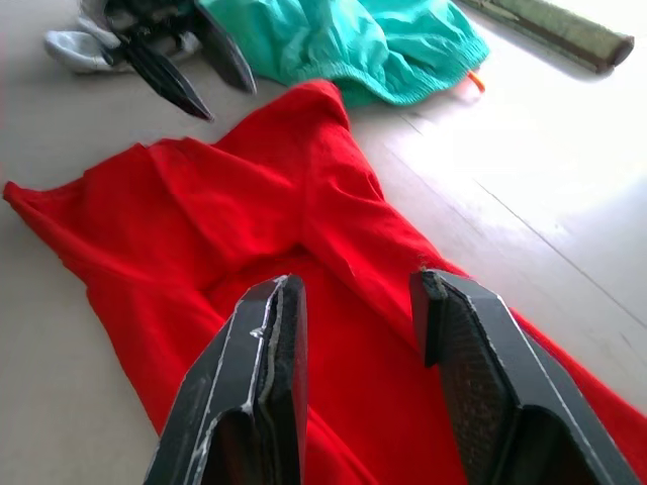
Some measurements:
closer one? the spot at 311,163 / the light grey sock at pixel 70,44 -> It looks like the spot at 311,163 is nearer.
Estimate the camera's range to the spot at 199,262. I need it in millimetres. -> Roughly 218 mm.
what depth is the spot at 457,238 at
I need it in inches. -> 9.3 in.
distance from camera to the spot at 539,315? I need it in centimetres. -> Roughly 20.6 cm.
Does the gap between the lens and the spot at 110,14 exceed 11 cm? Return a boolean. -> true
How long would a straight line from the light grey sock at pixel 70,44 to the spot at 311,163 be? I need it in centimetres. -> About 27.5 cm apart.
